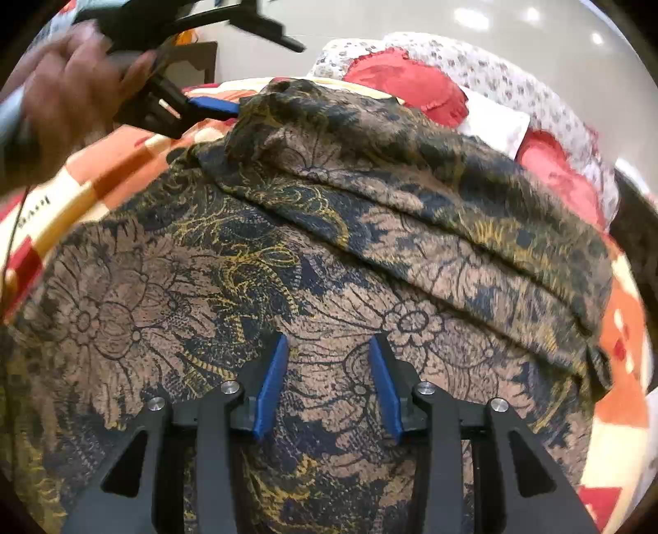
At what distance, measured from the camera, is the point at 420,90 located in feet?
1.70

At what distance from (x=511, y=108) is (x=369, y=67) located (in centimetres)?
49.9

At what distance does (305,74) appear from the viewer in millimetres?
1238

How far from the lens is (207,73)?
1244mm

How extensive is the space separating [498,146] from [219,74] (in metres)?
2.06

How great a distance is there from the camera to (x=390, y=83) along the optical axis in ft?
1.81

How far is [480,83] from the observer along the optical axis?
547 mm

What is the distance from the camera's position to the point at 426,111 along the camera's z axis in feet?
1.71

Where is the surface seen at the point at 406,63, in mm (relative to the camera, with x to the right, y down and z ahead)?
(230, -638, 537)

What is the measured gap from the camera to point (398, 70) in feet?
1.78

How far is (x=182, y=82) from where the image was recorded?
1163mm

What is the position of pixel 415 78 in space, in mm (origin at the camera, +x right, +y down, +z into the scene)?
(240, -550, 519)
